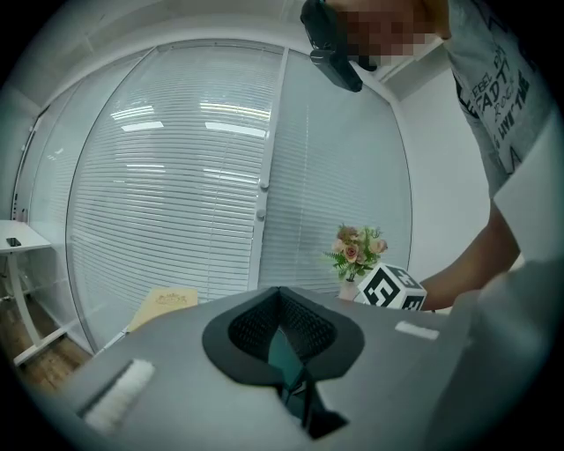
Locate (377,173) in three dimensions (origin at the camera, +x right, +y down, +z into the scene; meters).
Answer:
(0.583, -0.307, 0.671)

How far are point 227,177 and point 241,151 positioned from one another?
0.121 meters

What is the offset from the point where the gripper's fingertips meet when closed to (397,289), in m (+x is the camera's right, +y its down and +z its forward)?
(0.143, 0.032, 0.019)

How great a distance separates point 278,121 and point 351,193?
1.596ft

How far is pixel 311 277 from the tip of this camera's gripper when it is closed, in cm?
48.4

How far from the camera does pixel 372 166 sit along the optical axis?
25.98 inches

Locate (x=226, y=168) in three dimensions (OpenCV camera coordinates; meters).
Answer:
(-0.205, -0.207, 0.457)

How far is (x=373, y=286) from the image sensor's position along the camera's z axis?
0.169 metres

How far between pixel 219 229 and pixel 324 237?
0.425 meters

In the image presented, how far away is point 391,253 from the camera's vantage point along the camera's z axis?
0.688 metres

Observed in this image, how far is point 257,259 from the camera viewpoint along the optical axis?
0.469 meters

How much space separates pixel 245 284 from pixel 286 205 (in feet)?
1.137

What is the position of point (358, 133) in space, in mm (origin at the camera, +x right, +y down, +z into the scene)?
(468, -549, 647)

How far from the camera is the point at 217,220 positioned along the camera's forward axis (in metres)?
0.448

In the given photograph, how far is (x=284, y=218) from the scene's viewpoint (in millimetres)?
517

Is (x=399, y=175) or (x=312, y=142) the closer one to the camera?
(x=312, y=142)

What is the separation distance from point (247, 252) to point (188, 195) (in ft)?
0.993

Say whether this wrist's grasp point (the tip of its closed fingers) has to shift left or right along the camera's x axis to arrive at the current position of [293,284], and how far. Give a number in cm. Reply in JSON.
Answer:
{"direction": "right", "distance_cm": 4.6}

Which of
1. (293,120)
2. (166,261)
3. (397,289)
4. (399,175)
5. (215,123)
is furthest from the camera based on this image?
(399,175)

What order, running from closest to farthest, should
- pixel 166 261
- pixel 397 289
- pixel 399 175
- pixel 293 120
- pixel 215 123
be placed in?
pixel 397 289 → pixel 166 261 → pixel 215 123 → pixel 293 120 → pixel 399 175

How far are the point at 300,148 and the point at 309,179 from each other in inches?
5.87

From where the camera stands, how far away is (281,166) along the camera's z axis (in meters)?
0.519

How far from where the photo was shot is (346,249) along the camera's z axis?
0.329m

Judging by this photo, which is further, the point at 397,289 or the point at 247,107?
the point at 247,107

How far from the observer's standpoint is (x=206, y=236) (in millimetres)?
437

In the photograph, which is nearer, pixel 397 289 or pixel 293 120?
pixel 397 289

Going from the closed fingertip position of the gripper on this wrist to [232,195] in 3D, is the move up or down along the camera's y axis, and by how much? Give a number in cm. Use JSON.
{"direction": "up", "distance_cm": 15.5}
